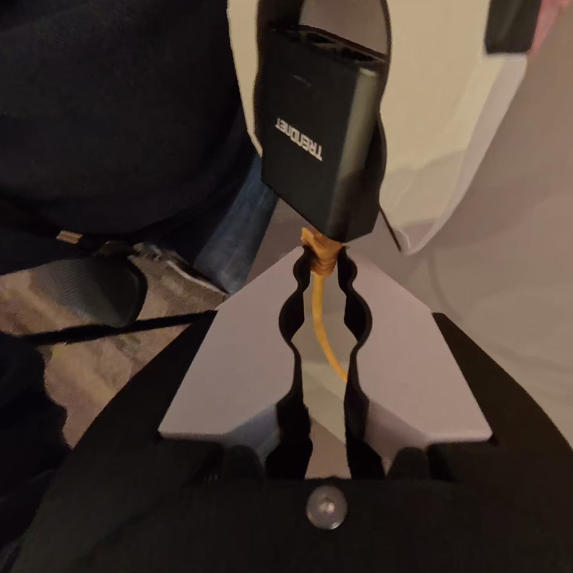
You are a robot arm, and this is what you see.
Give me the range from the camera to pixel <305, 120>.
about 9.8 centimeters

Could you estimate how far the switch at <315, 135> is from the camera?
about 9.6 centimeters

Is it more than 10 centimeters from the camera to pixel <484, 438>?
no

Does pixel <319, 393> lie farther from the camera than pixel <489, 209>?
yes

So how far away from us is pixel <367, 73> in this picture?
about 7.6 centimeters

